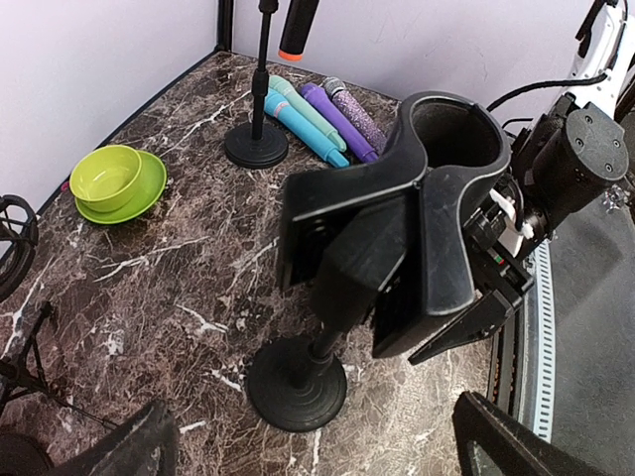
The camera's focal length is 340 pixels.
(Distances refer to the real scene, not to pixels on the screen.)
How far does the point at (339, 184) sit from the point at (308, 428)? Answer: 0.322 m.
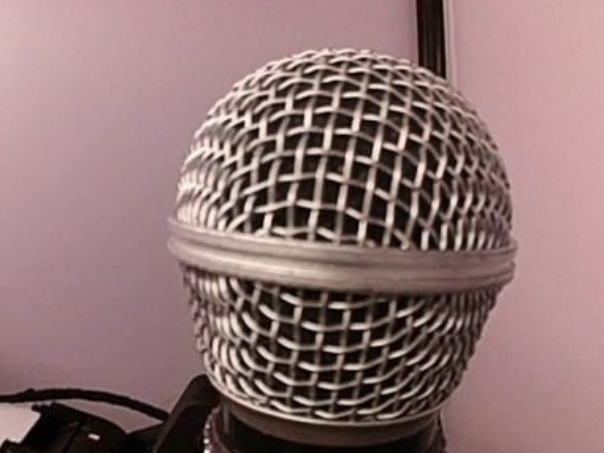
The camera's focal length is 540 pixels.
How far does the point at (541, 119) sit from the point at (32, 271)? Answer: 0.634 m.
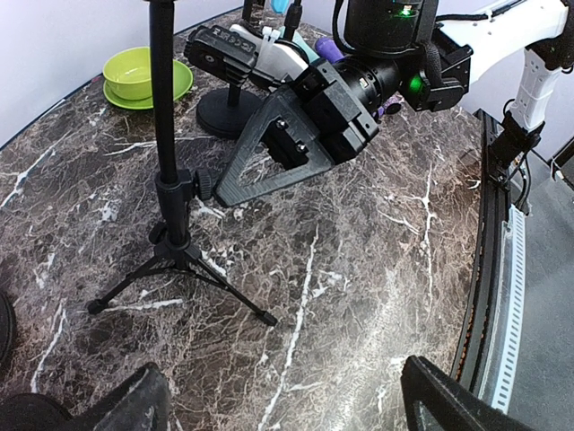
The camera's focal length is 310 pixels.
How far does the point at (252, 162) sit from the point at (298, 267)? Answer: 0.156 m.
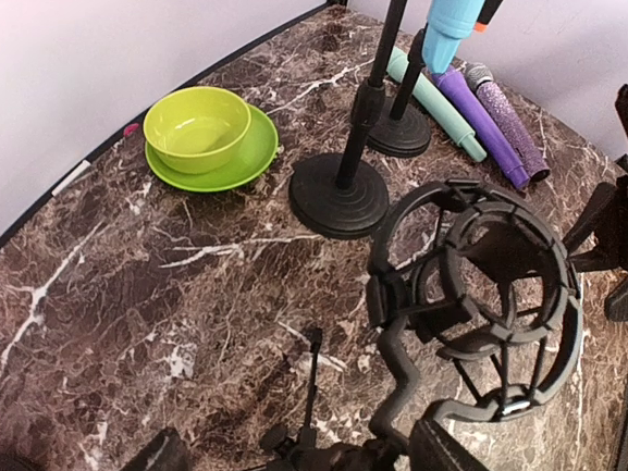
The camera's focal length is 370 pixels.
How far does the point at (179, 52) sit from the point at (586, 381)? Answer: 0.664 m.
